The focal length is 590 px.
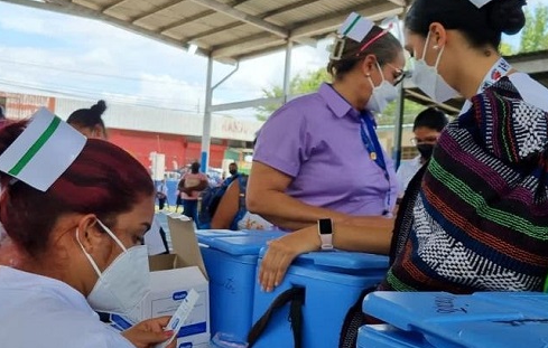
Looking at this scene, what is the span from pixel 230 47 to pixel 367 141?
10097 mm

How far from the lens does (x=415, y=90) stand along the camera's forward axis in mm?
7109

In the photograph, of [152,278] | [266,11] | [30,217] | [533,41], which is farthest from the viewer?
[533,41]

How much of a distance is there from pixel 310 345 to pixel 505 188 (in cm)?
46

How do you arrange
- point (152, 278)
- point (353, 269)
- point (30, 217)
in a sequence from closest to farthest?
point (30, 217), point (353, 269), point (152, 278)

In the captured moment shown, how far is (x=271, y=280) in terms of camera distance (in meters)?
1.14

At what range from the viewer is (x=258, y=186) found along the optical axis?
63.2 inches

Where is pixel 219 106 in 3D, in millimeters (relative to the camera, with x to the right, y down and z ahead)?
(-1140, -1394, 12316)

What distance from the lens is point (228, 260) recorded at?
132 centimetres

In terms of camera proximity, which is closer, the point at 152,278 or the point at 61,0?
the point at 152,278

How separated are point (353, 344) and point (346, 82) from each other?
0.94 m

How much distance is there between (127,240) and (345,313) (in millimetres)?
385

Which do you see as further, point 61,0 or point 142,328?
point 61,0

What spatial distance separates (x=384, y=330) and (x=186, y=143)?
22.2 meters

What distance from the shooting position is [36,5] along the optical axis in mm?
10222

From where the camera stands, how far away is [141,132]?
21.6 meters

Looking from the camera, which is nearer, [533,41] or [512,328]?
[512,328]

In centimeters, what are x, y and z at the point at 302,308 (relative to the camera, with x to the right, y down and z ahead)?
(5, 24, 108)

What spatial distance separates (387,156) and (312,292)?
2.62 feet

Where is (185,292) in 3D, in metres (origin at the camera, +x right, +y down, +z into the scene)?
(-0.19, 0.26, 1.30)

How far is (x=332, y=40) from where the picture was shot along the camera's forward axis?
1.83 metres

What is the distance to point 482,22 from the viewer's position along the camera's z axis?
119cm

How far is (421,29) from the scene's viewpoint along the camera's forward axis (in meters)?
1.24
